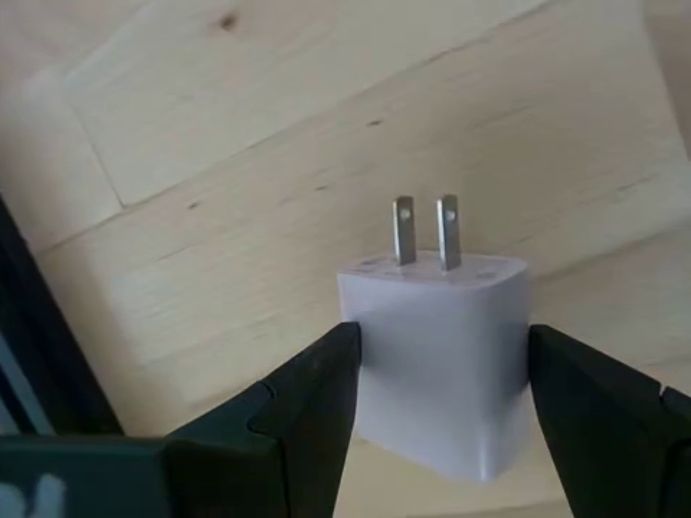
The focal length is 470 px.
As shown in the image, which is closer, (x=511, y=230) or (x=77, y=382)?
(x=511, y=230)

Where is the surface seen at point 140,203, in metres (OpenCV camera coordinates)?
(-0.059, -0.016, 0.140)

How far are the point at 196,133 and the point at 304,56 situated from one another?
0.036 metres

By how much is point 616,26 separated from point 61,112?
0.148 meters

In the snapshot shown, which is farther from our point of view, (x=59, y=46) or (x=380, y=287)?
(x=59, y=46)

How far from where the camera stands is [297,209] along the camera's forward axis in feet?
0.420

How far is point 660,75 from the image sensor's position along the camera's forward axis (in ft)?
0.323

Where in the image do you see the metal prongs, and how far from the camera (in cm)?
(449, 235), 10.8 cm

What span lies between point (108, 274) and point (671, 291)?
0.158 metres

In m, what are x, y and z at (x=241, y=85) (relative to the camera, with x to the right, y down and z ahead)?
(-0.027, -0.045, 0.124)

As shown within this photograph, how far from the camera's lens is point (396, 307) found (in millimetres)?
100

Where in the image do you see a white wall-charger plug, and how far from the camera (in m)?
(434, 331), 0.096 m

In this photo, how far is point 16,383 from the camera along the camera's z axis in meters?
0.147

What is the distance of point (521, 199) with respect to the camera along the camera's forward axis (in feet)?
0.368

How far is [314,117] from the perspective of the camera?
12.1cm

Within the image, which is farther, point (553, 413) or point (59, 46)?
point (59, 46)

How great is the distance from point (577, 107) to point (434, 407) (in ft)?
0.251

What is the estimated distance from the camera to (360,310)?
10.7 cm

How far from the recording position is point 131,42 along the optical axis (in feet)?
0.426
